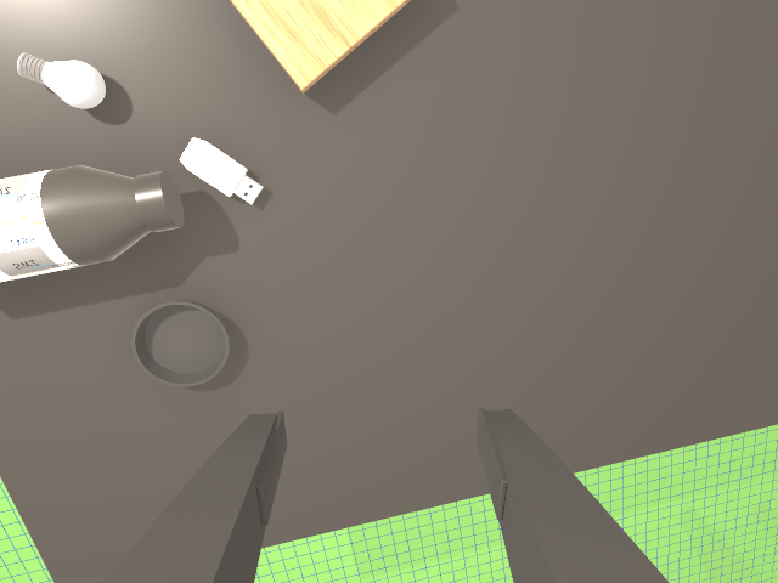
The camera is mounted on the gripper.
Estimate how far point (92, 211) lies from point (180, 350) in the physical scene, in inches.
About 4 in
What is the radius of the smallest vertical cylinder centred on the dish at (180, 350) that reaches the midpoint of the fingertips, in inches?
About 4 in
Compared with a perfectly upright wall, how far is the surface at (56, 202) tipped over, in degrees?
About 66°
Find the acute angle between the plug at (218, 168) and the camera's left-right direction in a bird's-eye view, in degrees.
About 36°
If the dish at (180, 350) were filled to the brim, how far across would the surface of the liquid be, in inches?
About 2 in
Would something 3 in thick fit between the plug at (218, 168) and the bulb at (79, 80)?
No
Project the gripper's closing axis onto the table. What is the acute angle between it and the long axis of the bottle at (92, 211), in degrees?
About 9°
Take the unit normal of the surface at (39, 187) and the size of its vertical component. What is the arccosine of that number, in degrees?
About 46°
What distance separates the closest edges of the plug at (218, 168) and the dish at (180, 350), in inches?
About 3 in
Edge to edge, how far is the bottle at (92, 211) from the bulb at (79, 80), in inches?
About 1 in
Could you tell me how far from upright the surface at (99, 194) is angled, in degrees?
About 52°
